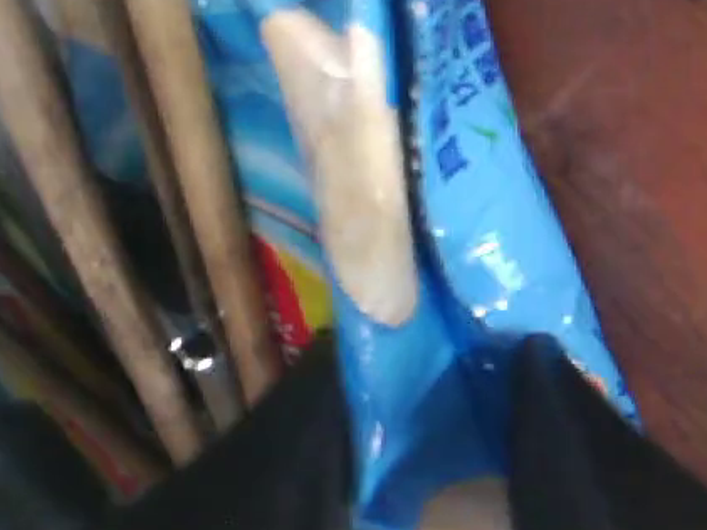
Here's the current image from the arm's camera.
<question>What's the z-distance of the spot at pixel (x=247, y=260) from the camera, in m?</question>
<answer>0.110 metres</answer>
<question>If I'm looking through this camera, how far away is the spot at pixel (x=321, y=394), in m?</question>
<answer>0.100 metres</answer>
<question>Estimate the distance from the camera to the spot at pixel (x=496, y=378). I need it in m.</question>
<answer>0.109 metres</answer>
<question>So how far away from us is the spot at pixel (x=375, y=4) in this picture, in m?</question>
<answer>0.080 metres</answer>
